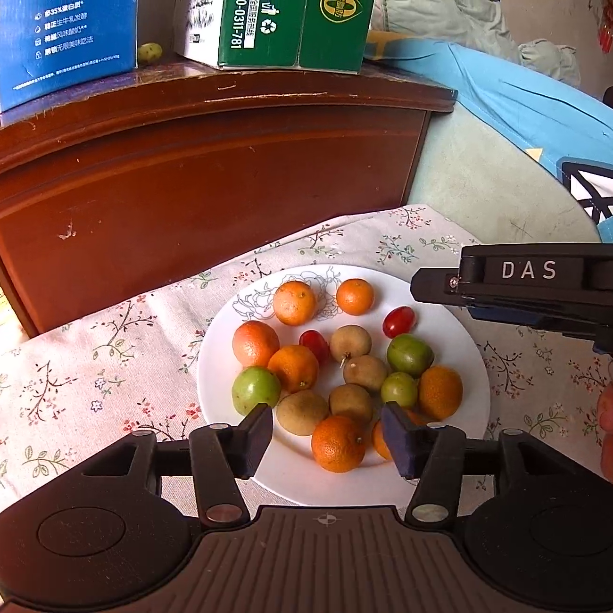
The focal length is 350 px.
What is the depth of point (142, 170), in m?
0.208
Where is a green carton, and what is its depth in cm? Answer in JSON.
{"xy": [280, 28], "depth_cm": 17.3}
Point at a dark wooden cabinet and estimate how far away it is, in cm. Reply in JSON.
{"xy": [196, 179], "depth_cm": 24.3}
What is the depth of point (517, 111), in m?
0.271
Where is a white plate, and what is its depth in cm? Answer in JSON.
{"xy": [467, 343], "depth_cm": 26.1}
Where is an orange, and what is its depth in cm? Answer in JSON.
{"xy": [337, 444], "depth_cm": 17.6}
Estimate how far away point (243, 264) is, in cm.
30.5
